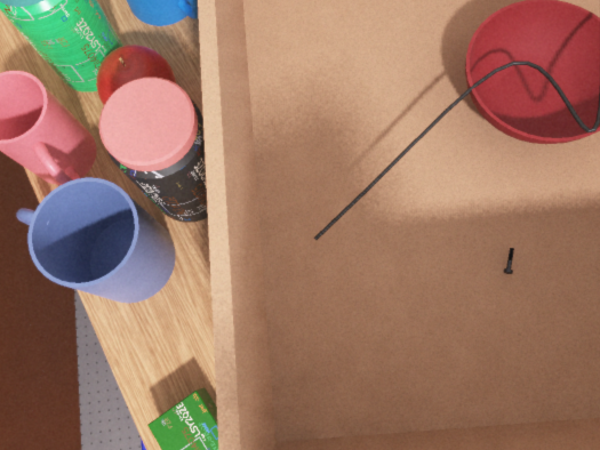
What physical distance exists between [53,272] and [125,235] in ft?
0.344

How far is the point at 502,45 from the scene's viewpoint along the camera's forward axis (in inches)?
19.59

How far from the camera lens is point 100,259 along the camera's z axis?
0.464 m

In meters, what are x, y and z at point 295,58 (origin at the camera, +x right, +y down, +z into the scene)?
(-0.005, -0.171, 0.517)

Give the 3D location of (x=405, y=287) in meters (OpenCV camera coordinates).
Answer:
(0.094, 0.056, 0.455)

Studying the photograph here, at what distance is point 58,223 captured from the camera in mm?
400

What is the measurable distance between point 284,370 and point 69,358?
802mm

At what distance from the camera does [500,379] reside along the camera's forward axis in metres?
0.434

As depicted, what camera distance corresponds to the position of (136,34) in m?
0.532

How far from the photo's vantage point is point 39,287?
0.980 metres

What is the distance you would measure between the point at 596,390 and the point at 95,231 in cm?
45.8

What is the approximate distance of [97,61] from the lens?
0.472m

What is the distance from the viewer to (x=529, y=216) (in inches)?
18.52

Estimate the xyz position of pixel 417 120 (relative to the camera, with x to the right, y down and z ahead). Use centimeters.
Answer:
(11.4, -10.2, 49.7)

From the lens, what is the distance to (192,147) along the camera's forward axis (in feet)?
1.172

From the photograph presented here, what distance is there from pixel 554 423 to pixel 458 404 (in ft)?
0.240
